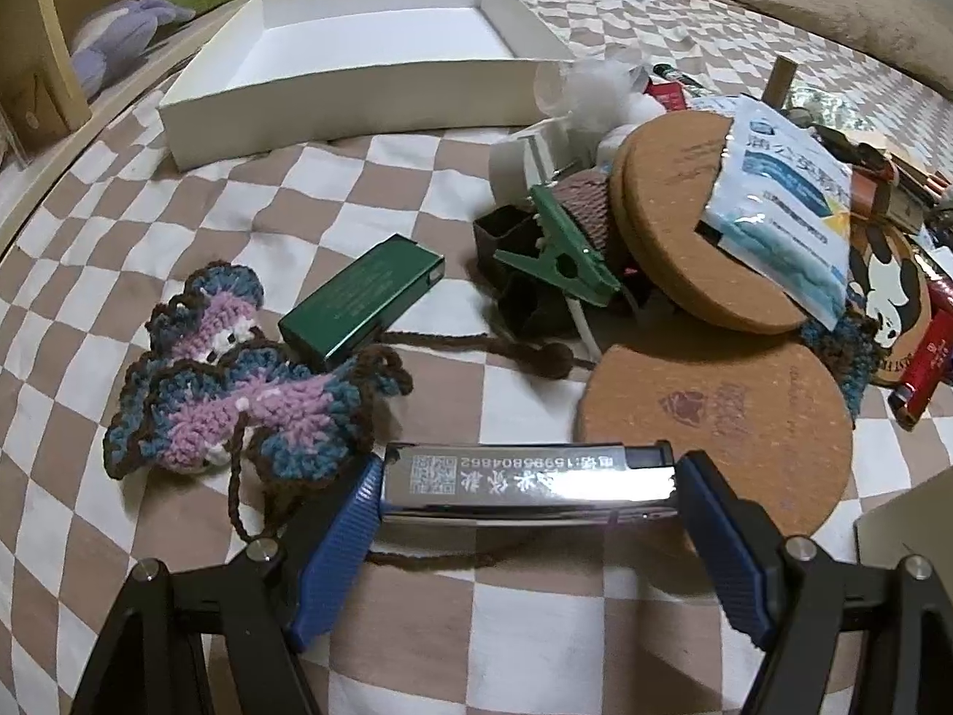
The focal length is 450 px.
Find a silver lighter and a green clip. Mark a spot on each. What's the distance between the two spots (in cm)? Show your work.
Silver lighter: at (525, 472), depth ≈ 11.1 cm
Green clip: at (568, 263), depth ≈ 14.6 cm
Offset across the image ≈ 6.1 cm
Depth offset = 14.6 - 11.1 = 3.5 cm
Total distance = √(offset across the image² + depth offset²) = √(6.1² + 3.5²) = 7.0 cm
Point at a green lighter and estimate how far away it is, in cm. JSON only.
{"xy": [364, 299], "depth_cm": 15.9}
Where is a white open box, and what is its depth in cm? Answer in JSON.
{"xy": [357, 106], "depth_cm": 22.4}
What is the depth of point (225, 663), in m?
0.085
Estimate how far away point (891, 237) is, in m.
0.193
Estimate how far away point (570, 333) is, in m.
0.170
